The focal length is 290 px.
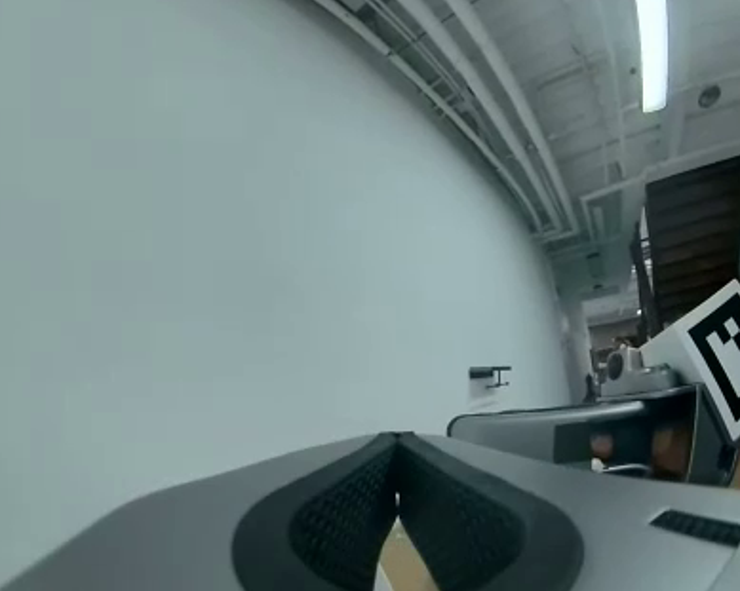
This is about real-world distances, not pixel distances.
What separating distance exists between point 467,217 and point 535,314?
127.7 cm

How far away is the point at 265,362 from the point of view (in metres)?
0.56

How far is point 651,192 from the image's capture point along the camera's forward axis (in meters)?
2.10

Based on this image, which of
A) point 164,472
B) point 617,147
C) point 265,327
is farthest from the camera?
point 617,147

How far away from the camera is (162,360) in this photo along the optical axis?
16.64 inches

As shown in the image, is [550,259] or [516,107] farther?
[550,259]

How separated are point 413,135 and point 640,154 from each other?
2458 mm

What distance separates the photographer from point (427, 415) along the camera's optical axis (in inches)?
34.71

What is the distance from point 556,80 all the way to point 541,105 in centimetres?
22.7

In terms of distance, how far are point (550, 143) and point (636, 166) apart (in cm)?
109.0

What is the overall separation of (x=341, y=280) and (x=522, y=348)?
5.031 feet

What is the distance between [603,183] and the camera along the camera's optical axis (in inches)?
91.29

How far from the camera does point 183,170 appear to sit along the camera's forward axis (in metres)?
0.50

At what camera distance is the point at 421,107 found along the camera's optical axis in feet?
4.71

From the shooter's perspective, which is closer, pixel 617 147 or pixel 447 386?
pixel 447 386

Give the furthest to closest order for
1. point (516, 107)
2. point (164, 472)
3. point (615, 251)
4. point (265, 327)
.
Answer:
point (615, 251) > point (516, 107) > point (265, 327) > point (164, 472)

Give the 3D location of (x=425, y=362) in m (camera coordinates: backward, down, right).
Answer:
(-0.940, 0.224, 0.183)

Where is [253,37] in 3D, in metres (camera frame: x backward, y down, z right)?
(-0.681, -0.793, -0.371)

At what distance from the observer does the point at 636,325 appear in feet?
10.39

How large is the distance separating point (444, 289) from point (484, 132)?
1307 mm

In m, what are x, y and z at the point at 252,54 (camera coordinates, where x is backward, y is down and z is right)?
(-0.669, -0.703, -0.356)

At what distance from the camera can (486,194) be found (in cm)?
188.7

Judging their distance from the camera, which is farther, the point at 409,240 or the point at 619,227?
the point at 619,227
